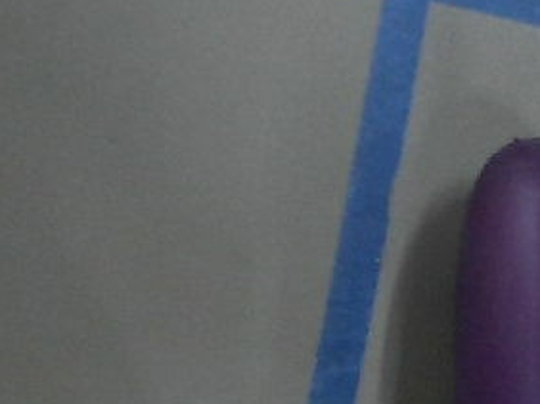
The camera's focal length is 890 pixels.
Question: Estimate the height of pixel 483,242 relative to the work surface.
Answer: Approx. 2.3 centimeters.

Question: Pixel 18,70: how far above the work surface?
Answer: Approx. 0.0 centimeters.

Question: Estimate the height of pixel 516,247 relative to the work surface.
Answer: Approx. 2.9 centimeters.

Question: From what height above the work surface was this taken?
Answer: Approx. 17.9 centimeters.

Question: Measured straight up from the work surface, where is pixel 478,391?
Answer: Approx. 2.5 centimeters.

